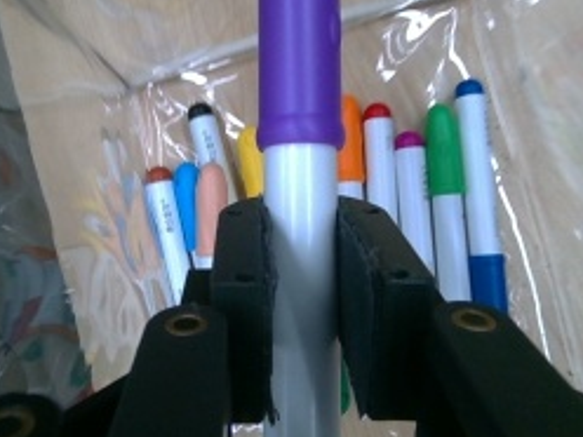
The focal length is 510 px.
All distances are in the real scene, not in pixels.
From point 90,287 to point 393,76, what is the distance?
0.203 meters

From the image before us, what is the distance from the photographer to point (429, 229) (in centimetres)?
25.9

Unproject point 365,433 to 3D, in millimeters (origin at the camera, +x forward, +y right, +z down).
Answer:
(265, 37, 109)

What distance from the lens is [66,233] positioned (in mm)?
282

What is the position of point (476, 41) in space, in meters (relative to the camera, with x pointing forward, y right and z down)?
(0.278, 0.098, -0.095)

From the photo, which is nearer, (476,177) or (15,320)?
(476,177)

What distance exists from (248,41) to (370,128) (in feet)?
0.278

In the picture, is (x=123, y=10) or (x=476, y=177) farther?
(x=123, y=10)

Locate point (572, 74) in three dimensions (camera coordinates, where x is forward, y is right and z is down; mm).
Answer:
(274, 146, -76)

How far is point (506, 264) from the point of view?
268 millimetres

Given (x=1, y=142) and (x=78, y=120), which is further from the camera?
(x=1, y=142)

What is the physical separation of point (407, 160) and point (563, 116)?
87 millimetres

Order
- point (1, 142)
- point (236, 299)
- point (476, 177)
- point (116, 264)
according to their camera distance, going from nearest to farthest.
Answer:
point (236, 299), point (476, 177), point (116, 264), point (1, 142)

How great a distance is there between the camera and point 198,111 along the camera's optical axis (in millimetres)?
270

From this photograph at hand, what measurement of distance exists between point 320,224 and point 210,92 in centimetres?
20.8

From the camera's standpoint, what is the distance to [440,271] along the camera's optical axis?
25.7cm

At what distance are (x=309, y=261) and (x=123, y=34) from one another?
249 mm

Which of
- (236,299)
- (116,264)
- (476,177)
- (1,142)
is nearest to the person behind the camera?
(236,299)

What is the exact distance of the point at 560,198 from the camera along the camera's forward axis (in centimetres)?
27.0

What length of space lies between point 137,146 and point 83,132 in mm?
34

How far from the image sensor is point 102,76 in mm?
288

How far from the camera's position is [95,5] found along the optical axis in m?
0.292

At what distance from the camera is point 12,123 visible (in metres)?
0.302
